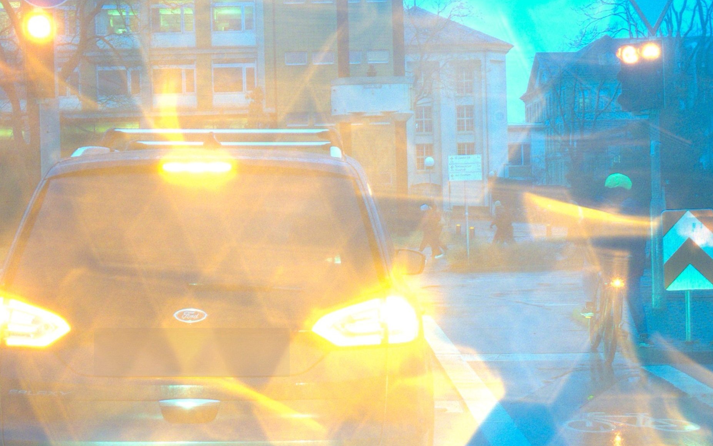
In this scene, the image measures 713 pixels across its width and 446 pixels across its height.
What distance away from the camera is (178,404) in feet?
15.3

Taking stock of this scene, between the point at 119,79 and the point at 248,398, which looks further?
the point at 119,79

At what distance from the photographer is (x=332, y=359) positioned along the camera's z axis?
4709mm

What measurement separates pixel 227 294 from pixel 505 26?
38.0 ft

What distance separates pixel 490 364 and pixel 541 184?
5.84 ft

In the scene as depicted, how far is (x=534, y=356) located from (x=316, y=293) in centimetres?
805

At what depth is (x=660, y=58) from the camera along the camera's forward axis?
1239 cm

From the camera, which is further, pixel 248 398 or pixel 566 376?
pixel 566 376

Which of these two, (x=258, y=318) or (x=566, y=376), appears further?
(x=566, y=376)

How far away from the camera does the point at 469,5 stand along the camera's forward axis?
15.8 m

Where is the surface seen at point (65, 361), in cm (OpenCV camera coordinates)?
(-103, 49, 468)

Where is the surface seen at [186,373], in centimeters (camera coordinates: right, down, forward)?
(-61, 54, 473)

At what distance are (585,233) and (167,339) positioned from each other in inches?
331

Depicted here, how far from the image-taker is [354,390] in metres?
4.72

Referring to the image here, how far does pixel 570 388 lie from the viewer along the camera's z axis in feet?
40.9

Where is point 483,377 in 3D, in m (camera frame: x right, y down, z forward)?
(1.11, 1.35, 11.60)

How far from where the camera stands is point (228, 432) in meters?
4.68

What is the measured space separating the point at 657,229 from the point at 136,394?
8.56 metres

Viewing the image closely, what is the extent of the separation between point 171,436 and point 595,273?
8408 mm

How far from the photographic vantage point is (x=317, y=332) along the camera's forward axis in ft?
15.6

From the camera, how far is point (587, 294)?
12.5 meters
